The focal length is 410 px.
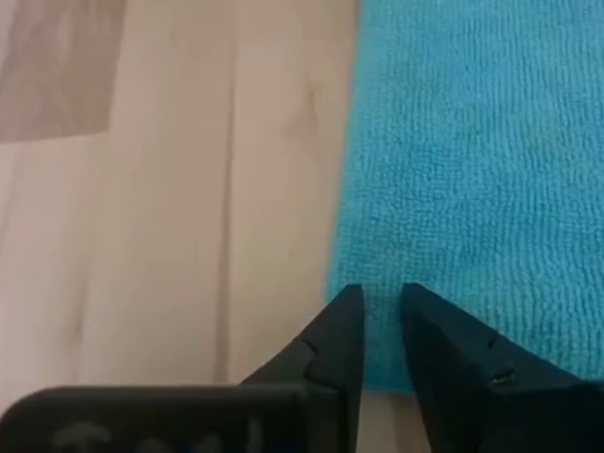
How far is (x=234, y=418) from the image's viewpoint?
0.04 metres

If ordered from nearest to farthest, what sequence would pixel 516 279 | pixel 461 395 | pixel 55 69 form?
1. pixel 461 395
2. pixel 516 279
3. pixel 55 69

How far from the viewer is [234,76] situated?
0.423ft

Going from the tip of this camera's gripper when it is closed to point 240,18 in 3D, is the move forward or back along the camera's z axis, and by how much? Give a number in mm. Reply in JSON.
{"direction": "forward", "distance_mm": 28}

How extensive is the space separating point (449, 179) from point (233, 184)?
6.0 cm

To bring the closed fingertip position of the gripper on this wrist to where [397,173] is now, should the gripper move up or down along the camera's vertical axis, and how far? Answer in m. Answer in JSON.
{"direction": "up", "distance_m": 0.034}

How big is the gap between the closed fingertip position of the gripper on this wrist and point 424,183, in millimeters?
33

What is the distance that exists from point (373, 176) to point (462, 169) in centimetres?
2.4

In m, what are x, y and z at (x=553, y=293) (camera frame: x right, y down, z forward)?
(0.061, 0.016, 0.094)

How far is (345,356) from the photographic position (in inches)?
2.63

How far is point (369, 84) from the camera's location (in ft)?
0.39

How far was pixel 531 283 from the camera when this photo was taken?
0.10 m

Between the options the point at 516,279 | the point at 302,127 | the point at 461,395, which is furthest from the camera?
the point at 302,127

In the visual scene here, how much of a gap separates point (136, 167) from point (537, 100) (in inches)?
4.63

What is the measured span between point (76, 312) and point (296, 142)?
75mm

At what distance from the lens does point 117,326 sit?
0.11m

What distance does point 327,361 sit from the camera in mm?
64

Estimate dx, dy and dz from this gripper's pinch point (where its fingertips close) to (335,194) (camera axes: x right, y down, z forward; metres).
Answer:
(-0.013, -0.028, 0.004)

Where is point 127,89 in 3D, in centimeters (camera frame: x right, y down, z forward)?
(-5.4, -4.3, 13.5)

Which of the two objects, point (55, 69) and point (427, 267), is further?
point (55, 69)

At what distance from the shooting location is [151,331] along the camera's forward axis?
0.11 metres

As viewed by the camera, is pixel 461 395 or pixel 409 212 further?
pixel 409 212

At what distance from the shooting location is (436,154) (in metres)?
0.11

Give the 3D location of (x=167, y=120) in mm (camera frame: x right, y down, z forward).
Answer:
(-40, -32, 129)

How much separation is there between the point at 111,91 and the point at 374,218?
3.68 inches

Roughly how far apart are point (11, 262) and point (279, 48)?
100 mm

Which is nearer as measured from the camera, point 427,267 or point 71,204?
point 427,267
